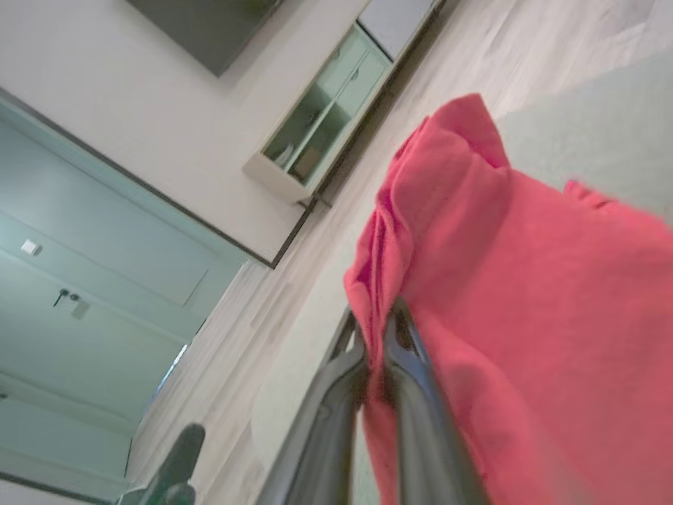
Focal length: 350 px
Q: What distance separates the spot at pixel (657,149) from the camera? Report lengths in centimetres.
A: 18.2
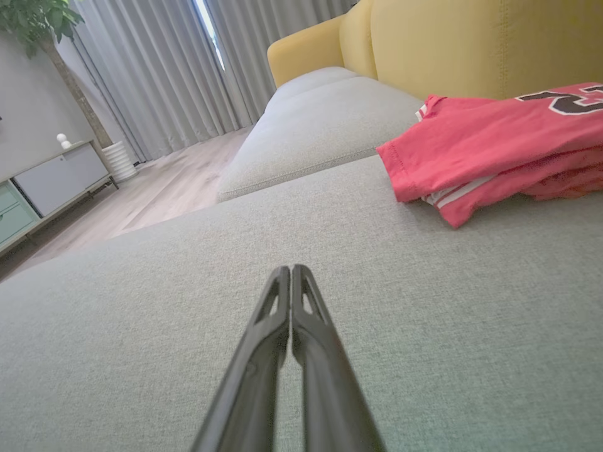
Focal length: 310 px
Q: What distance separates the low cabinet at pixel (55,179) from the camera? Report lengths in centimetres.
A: 225.1
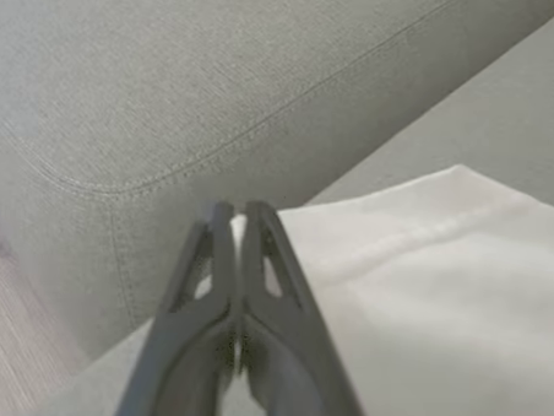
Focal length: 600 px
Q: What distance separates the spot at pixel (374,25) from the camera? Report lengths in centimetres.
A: 45.4
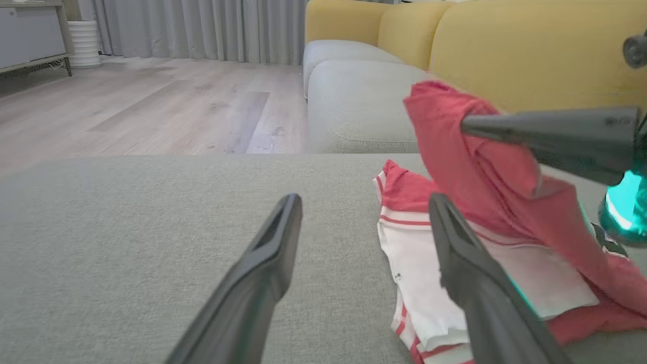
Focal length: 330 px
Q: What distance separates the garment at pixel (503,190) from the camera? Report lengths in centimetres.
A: 17.6
